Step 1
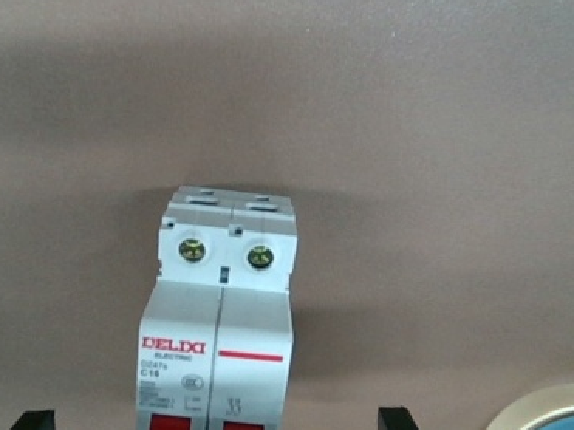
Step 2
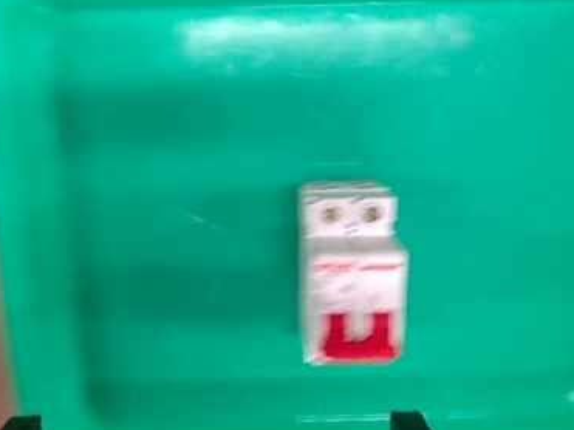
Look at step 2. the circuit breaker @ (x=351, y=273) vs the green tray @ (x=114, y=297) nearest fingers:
the circuit breaker
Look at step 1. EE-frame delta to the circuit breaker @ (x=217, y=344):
right by 0.002 m, then up by 0.030 m, then back by 0.021 m
